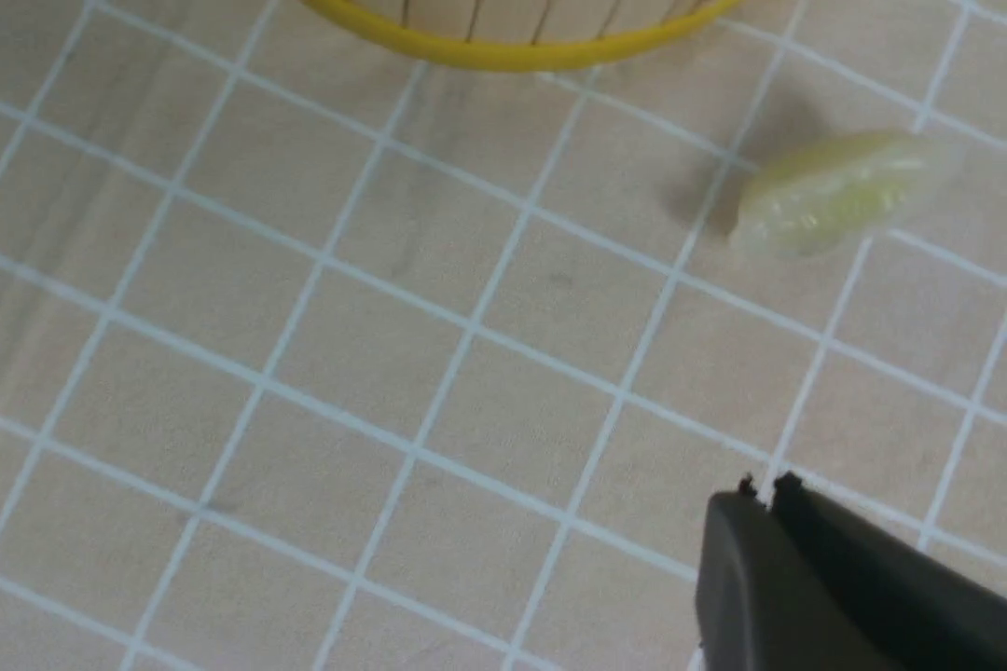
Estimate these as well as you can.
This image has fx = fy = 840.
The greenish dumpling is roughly 3.1 cm across.
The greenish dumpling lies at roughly 24.4 cm from the camera.
